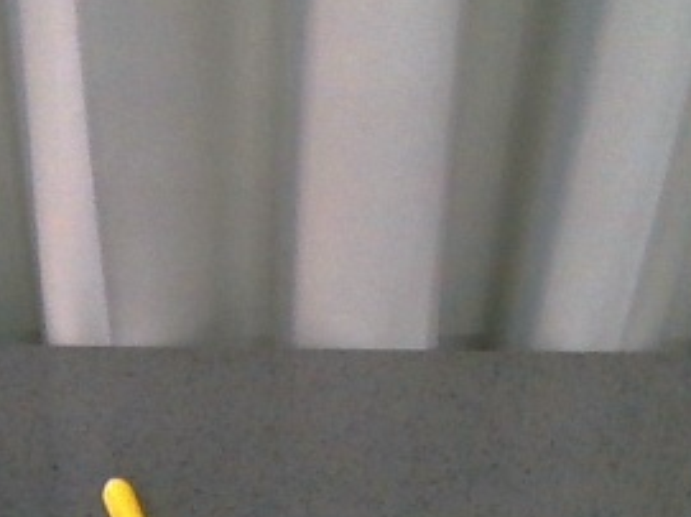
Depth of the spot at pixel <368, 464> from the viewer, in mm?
561 mm
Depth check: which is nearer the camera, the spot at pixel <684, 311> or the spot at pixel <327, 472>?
The spot at pixel <327, 472>
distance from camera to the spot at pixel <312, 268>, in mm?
650 mm
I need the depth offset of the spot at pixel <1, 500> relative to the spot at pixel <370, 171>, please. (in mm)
-102 mm
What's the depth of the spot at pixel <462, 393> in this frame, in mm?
631 mm
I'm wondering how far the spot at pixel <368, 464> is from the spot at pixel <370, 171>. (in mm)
171 mm
